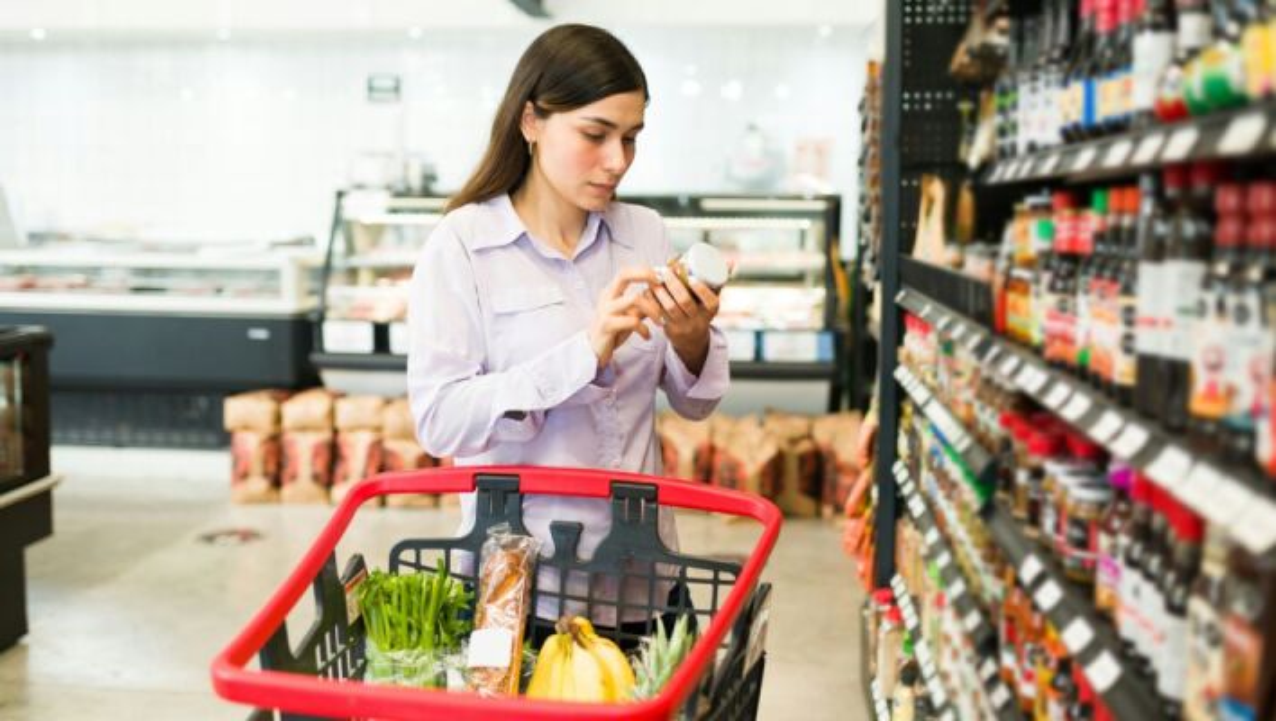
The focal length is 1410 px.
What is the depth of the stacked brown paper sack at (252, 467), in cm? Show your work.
Opposite edges: (253, 431), (253, 503)
Real size: about 35.6 cm
Apparent size = 503 - 431 = 72 px
Depth = focal length * real size / apparent size = 1410 * 35.6 / 72 = 697.2 cm
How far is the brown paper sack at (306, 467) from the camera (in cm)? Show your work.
Opposite edges: (306, 430), (306, 503)
Real size: about 35.6 cm
Apparent size = 503 - 430 = 73 px
Depth = focal length * real size / apparent size = 1410 * 35.6 / 73 = 687.6 cm
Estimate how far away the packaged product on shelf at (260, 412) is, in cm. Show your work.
Opposite edges: (222, 410), (281, 410)
Real size: about 29.2 cm
Apparent size = 281 - 222 = 59 px
Depth = focal length * real size / apparent size = 1410 * 29.2 / 59 = 697.8 cm
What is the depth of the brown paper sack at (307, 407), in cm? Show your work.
Opposite edges: (280, 409), (333, 409)
Real size: about 25.9 cm
Apparent size = 333 - 280 = 53 px
Depth = focal length * real size / apparent size = 1410 * 25.9 / 53 = 689.0 cm
